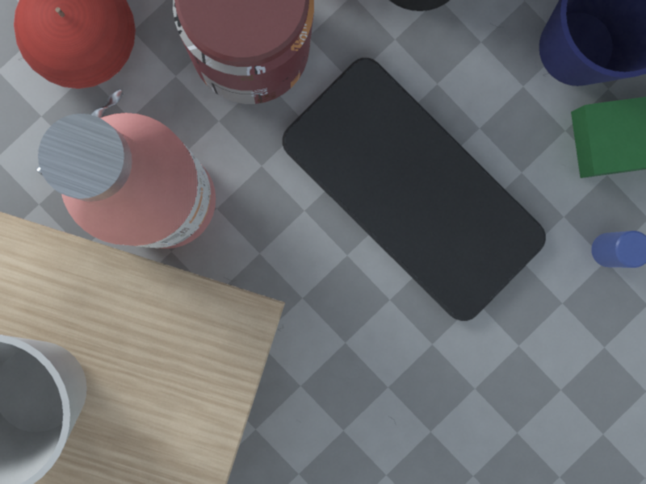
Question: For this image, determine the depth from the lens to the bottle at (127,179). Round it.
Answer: 0.34 metres.

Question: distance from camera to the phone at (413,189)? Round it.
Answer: 0.55 metres.

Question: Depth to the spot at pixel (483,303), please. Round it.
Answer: 0.55 metres.

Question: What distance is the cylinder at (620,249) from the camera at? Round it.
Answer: 0.52 metres.

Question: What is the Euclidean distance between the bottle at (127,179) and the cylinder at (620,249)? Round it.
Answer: 0.30 metres.

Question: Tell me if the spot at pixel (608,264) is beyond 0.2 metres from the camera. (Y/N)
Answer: Y.

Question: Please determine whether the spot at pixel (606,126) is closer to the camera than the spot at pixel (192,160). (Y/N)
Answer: N.

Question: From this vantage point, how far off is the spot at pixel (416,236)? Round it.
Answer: 0.55 metres.

